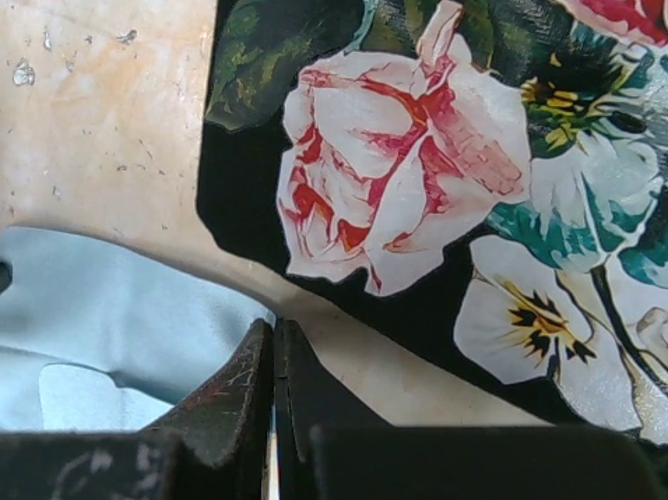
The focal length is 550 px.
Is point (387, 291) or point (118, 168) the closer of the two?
point (387, 291)

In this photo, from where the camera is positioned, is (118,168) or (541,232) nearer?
(541,232)

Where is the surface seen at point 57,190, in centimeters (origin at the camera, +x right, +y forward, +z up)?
(-8.9, 17.1, 1.9)

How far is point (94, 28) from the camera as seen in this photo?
0.513ft

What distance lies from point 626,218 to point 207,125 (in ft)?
0.310

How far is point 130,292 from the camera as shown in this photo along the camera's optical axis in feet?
0.542

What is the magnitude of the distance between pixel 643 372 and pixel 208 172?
0.335ft

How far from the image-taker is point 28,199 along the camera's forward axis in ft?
0.576

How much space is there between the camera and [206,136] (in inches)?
5.40

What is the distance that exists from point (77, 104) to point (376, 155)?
10.4 centimetres

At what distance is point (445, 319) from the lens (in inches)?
4.40

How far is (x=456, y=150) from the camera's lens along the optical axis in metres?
0.108

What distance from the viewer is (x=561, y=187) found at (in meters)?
0.104

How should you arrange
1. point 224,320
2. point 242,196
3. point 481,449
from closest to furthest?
point 481,449 < point 242,196 < point 224,320

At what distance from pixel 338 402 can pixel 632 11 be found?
0.262ft

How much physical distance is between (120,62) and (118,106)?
0.042 ft

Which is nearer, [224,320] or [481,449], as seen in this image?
[481,449]

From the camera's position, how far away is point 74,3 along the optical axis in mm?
157

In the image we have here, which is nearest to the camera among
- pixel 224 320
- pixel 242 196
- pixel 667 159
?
pixel 667 159

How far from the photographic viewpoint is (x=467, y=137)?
0.108 m

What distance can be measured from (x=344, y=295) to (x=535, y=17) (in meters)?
0.063

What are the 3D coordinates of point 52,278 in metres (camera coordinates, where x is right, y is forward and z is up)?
(-0.094, 0.175, -0.010)

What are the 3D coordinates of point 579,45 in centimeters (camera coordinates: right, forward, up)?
(4.2, 9.7, 3.5)
